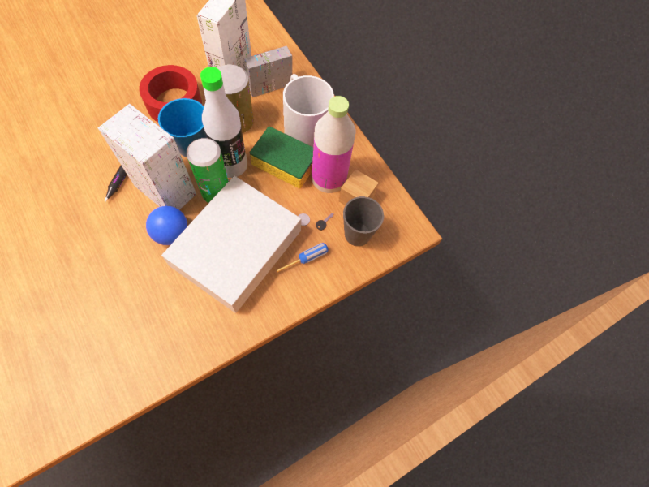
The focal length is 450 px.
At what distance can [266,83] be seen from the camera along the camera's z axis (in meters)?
0.91

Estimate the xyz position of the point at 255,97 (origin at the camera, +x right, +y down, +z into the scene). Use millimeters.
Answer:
(-142, -299, 929)

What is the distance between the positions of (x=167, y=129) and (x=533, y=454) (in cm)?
134.1

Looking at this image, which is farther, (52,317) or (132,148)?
(52,317)

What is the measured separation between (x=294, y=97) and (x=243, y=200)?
0.23 meters

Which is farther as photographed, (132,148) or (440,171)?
(440,171)

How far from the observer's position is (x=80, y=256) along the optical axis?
0.77m

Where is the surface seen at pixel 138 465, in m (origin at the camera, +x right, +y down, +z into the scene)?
(-0.525, 0.626, 1.278)

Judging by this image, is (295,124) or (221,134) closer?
(221,134)

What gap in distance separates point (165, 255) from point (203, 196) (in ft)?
0.45

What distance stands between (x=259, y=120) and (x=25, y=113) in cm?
45.1

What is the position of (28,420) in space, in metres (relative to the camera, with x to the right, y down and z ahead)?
(-0.436, 0.260, 0.668)

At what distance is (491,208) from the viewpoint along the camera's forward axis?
1.68 meters

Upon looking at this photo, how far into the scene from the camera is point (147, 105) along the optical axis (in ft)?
2.81

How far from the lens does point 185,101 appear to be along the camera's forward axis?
81.9 centimetres

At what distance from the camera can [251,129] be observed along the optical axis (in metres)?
0.90

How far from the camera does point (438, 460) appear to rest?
1328 millimetres

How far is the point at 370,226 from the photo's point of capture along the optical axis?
31.84 inches

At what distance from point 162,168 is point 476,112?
1505 millimetres

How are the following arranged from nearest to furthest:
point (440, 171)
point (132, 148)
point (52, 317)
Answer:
1. point (132, 148)
2. point (52, 317)
3. point (440, 171)

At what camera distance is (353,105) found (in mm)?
1829

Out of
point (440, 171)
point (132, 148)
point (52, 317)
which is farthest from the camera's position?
point (440, 171)

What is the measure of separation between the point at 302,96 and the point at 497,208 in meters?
1.07
